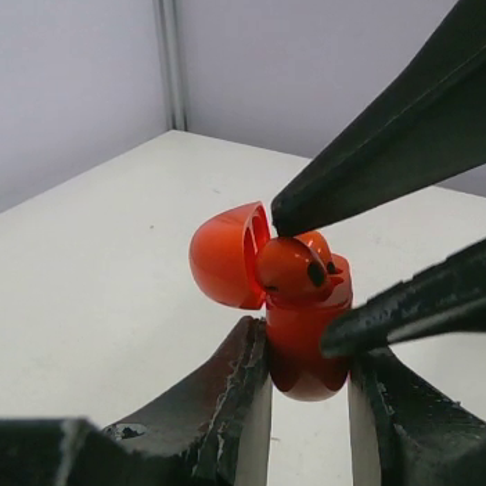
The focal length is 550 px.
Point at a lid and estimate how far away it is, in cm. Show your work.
Pixel: (225, 245)
Opposite edges: (224, 304), (232, 210)
Size in the image = √((232 - 224)² + (304 - 210)²) = 94 px
True size ≈ 2.2 cm
Distance from the camera = focal length × true size / size in the image = 550 × 2.2 / 94 = 12.9 cm
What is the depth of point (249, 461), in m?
0.098
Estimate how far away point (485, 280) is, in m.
0.087
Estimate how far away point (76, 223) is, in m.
0.657
